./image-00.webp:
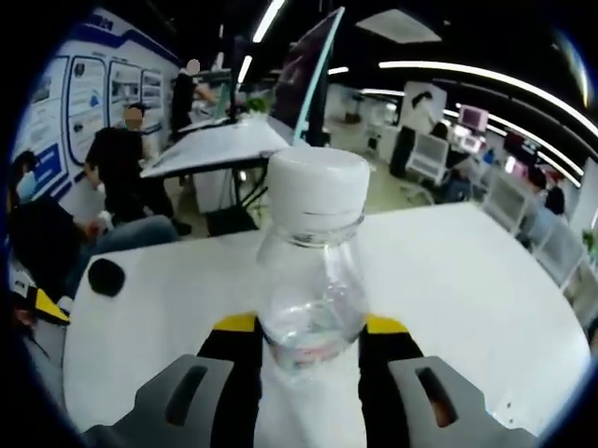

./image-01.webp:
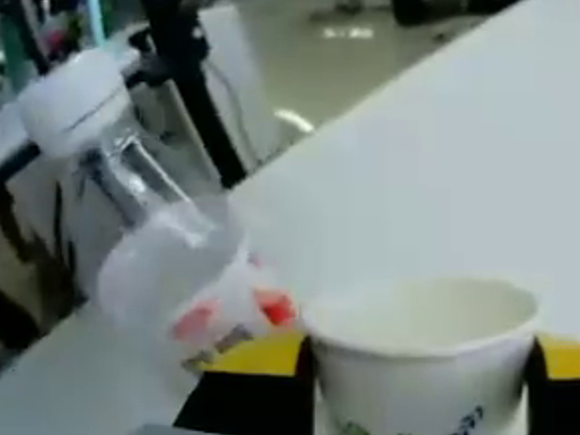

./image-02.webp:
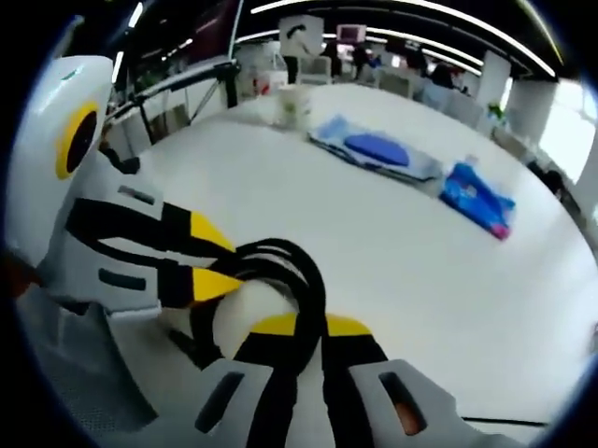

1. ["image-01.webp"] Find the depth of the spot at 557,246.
20.2 cm.
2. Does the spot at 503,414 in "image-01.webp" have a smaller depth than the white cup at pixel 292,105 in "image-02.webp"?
Yes.
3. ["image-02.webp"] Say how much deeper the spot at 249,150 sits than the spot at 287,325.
19.8 cm.
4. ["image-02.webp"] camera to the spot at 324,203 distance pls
21.1 cm.
